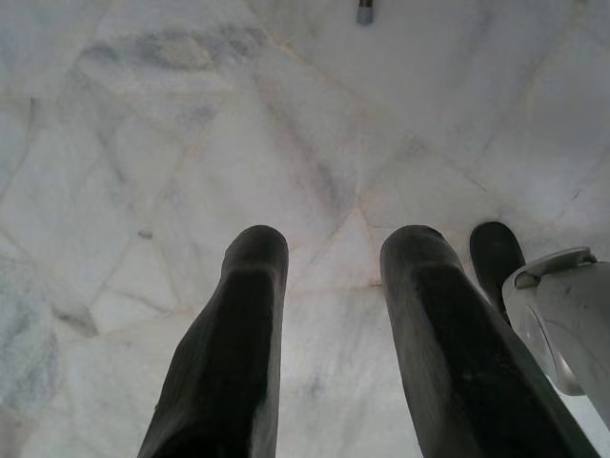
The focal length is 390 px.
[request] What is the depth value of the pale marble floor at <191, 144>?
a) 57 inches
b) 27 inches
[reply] b) 27 inches
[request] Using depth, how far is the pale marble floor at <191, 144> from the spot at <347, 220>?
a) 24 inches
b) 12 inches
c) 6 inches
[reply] b) 12 inches
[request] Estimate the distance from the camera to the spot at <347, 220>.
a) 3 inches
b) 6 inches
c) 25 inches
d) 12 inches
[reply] c) 25 inches
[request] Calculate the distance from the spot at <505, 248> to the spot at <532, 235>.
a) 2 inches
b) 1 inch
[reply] a) 2 inches
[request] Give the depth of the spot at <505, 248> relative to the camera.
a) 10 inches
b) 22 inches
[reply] b) 22 inches
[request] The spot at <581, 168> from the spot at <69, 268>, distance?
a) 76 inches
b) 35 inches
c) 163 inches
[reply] b) 35 inches
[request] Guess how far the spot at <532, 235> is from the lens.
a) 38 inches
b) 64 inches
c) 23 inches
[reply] c) 23 inches
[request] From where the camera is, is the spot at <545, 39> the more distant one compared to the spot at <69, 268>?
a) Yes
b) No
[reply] b) No
